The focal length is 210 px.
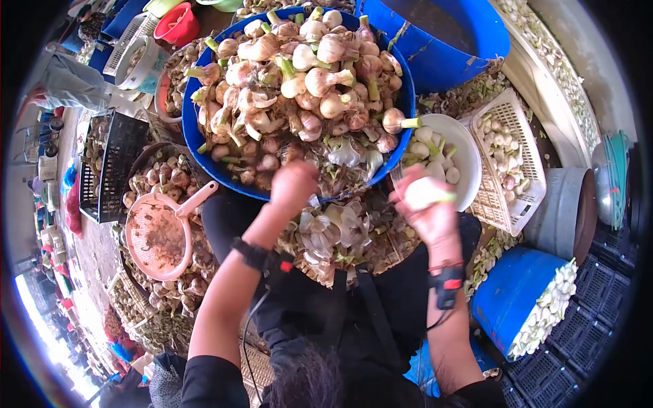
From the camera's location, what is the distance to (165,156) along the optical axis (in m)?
0.524

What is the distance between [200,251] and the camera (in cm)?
50.8

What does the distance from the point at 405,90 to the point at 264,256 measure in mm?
484

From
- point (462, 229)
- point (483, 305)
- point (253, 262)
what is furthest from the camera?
point (483, 305)

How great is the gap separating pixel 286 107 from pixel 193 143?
10.91 inches

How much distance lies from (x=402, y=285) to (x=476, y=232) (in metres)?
0.234

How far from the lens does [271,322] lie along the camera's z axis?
36.2 cm

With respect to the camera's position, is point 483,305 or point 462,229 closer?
point 462,229

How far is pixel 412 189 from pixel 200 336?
380 mm

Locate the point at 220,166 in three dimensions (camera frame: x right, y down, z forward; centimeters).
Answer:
(-28.0, -8.1, 50.4)

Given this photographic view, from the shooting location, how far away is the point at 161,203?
0.455 meters

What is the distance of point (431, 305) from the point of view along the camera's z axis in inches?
11.44

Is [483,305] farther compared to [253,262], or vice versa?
[483,305]

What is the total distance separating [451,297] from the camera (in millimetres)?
249

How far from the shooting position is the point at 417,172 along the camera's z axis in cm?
30.3

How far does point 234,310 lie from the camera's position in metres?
0.242

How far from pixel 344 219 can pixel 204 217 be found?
335 mm

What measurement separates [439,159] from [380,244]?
0.342 metres

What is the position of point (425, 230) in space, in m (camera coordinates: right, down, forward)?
(0.169, 0.056, 0.319)

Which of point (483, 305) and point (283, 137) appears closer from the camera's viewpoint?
point (283, 137)

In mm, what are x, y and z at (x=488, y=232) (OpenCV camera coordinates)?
(912, 200, 892)

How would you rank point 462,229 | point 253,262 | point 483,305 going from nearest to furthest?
point 253,262
point 462,229
point 483,305

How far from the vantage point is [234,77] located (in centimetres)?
37.3
